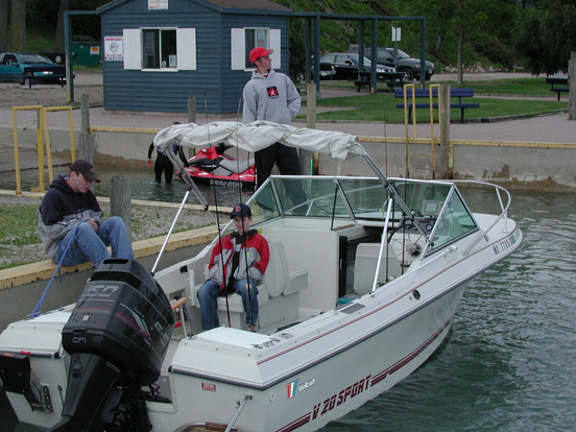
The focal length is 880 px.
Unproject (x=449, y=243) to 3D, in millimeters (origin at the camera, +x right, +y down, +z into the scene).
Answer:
(1468, 252, 8069)

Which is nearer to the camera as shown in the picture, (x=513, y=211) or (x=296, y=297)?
(x=296, y=297)

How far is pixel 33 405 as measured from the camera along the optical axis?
5.98m

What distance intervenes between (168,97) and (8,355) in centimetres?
1907

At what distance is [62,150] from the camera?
20.8m

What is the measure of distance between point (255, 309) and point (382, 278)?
1483mm

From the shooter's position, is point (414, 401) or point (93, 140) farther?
point (93, 140)

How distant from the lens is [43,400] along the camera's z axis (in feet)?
19.6

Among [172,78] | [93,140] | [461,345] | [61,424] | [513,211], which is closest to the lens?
[61,424]

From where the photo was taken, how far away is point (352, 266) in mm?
8488

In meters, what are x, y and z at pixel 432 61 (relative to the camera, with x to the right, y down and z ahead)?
(8.36, -8.97, 51.30)

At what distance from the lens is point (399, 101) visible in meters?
27.1

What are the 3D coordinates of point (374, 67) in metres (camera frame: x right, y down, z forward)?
(2.94, -5.08, 30.22)

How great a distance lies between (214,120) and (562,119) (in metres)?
8.89

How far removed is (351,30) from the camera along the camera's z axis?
55128 millimetres

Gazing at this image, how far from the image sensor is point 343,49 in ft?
164

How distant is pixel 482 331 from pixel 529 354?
740 mm

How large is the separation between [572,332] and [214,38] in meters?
16.7

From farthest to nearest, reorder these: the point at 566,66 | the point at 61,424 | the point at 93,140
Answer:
the point at 566,66 > the point at 93,140 > the point at 61,424

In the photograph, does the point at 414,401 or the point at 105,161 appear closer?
the point at 414,401

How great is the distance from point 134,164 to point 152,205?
8.64 m

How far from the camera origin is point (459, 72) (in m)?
31.8

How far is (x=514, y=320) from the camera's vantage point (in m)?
8.96
